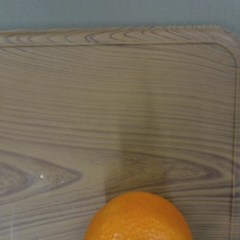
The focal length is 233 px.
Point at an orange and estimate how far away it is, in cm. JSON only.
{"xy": [139, 217], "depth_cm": 13.4}
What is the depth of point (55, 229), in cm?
17.7
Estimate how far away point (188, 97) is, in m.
0.17
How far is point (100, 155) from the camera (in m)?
0.17
